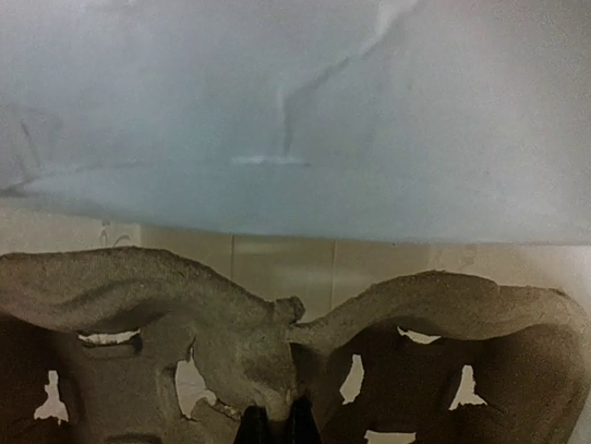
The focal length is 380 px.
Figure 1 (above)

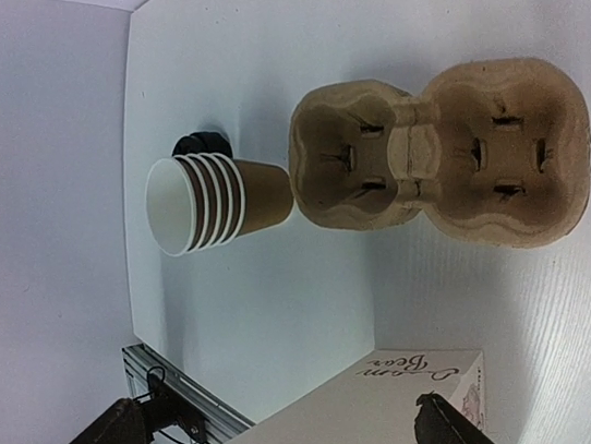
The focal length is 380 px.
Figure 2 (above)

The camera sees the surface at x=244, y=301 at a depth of 48.4 centimetres.
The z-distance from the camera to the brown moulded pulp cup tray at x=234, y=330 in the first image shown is 8.7 centimetres.
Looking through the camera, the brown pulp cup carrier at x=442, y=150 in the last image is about 21.0 centimetres away.
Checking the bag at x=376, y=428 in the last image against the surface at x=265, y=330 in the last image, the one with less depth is the bag at x=376, y=428 in the last image.
